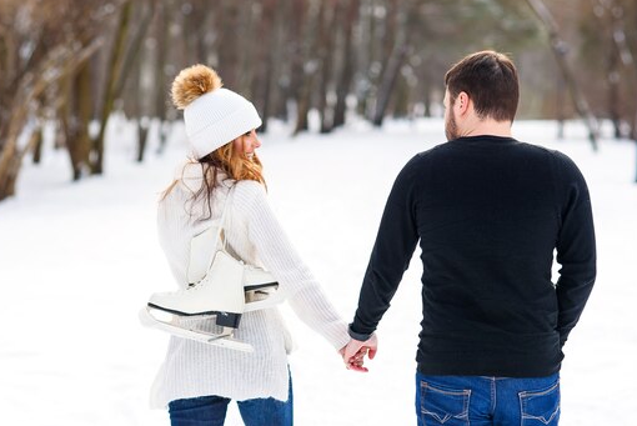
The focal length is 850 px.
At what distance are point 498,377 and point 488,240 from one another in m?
0.38

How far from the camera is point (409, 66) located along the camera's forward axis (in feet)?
132

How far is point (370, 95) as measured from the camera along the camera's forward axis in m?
33.0

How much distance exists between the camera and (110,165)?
76.1ft

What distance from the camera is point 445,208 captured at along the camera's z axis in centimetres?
235

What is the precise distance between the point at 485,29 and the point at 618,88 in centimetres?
544

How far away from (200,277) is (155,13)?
22.1 metres

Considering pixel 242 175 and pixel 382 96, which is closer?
pixel 242 175

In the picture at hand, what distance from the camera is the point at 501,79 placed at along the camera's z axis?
7.84 ft

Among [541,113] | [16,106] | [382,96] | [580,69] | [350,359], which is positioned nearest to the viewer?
[350,359]

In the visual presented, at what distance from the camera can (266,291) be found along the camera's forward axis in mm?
2631

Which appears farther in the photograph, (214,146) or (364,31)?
(364,31)

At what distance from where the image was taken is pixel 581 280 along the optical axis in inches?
97.2

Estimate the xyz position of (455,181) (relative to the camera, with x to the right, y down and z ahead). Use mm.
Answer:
(376, -86, 2342)

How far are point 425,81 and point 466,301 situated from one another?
47.7m

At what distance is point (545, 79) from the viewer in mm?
58076

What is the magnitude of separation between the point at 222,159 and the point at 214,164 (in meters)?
0.03

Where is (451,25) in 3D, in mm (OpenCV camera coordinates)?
(5166, -7282, 33136)

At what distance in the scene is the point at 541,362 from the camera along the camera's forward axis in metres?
2.35

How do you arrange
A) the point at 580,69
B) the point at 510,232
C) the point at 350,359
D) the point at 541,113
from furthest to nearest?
the point at 541,113 > the point at 580,69 > the point at 350,359 > the point at 510,232

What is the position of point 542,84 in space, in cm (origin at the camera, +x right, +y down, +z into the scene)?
(1627, -934, 6204)

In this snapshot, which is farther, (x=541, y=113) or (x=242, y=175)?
(x=541, y=113)

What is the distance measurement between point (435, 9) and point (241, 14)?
354 inches
